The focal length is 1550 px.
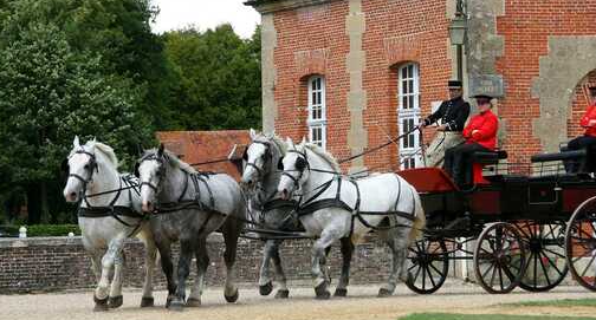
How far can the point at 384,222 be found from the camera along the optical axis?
21177 mm

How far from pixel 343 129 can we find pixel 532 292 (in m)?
8.25

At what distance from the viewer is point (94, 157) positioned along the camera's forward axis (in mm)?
18704

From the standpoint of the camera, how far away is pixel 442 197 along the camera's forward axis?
20.7 m

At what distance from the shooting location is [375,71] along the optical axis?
92.4ft

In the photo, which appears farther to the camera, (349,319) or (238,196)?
(238,196)

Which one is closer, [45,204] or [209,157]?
[45,204]

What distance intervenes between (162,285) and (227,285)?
4.95 meters

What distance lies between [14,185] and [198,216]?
34.6 meters

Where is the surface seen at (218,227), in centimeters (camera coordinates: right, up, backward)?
(-102, -86, -1974)

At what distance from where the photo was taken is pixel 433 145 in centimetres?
2620

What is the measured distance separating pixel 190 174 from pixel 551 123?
901cm

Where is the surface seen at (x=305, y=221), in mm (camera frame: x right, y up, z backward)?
(102, -814, -20452)

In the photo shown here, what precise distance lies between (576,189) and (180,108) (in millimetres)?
59419

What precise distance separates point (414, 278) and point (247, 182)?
317cm

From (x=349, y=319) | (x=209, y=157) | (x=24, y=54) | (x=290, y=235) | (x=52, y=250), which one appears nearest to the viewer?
(x=349, y=319)

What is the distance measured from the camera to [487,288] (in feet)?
67.4

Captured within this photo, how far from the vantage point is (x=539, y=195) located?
2072 centimetres

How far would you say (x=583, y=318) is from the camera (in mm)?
15396

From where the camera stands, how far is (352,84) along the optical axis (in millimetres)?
28589

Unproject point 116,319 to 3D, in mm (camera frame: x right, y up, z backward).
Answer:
(-1990, -1750, -16920)

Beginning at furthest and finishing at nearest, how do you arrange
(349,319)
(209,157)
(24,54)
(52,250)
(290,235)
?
(209,157), (24,54), (52,250), (290,235), (349,319)

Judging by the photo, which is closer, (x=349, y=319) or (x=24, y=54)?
(x=349, y=319)
